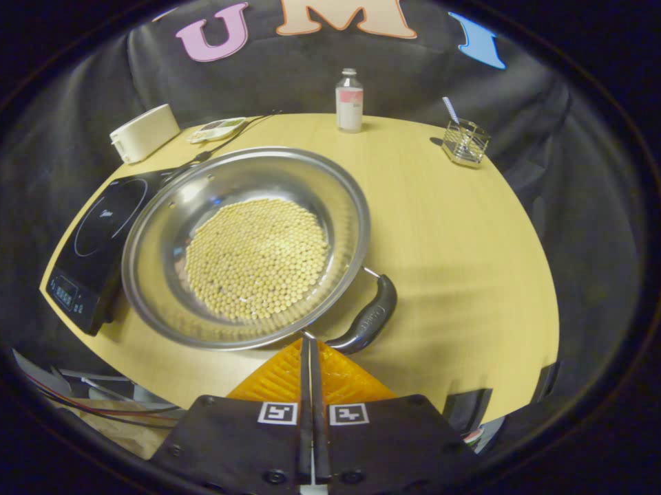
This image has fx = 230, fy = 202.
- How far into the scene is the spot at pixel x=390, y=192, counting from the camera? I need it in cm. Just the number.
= 33.9
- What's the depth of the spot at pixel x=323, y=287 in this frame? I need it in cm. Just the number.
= 22.9
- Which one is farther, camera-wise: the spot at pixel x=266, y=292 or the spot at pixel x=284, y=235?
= spot at pixel x=284, y=235
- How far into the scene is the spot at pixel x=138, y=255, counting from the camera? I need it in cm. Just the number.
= 20.1
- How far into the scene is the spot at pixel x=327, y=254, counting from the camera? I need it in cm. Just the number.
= 25.8
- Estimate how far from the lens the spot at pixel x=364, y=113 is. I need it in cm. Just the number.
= 57.3
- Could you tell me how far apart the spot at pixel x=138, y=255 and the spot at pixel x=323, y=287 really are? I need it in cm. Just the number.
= 23.8
